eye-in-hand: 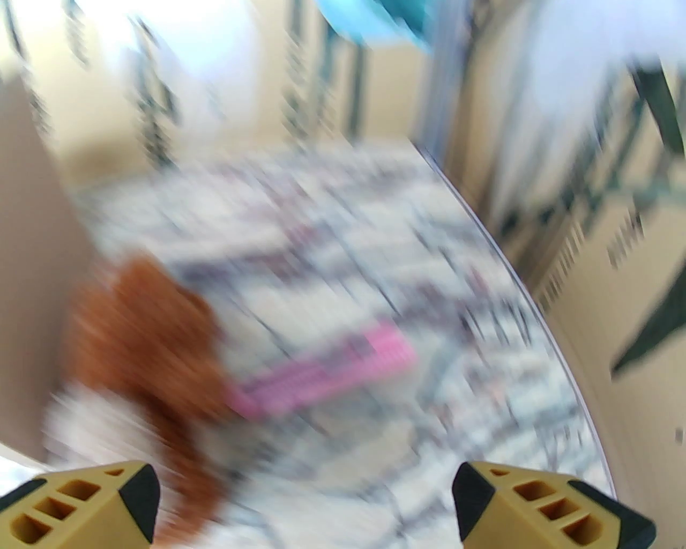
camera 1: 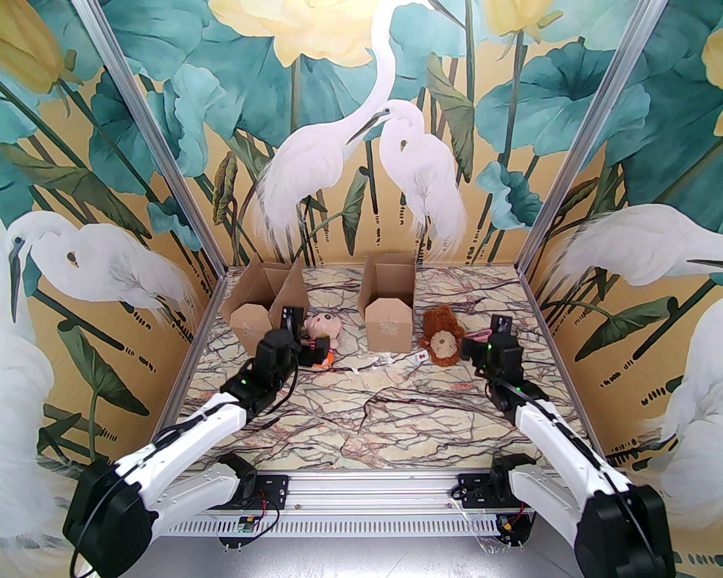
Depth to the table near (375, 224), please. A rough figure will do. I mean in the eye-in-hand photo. 0.37 m
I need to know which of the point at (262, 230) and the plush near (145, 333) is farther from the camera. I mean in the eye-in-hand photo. The point at (262, 230)
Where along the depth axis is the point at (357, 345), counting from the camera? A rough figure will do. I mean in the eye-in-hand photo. 0.28 m
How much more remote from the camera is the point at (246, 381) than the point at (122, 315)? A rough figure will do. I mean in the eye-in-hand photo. 0.08 m
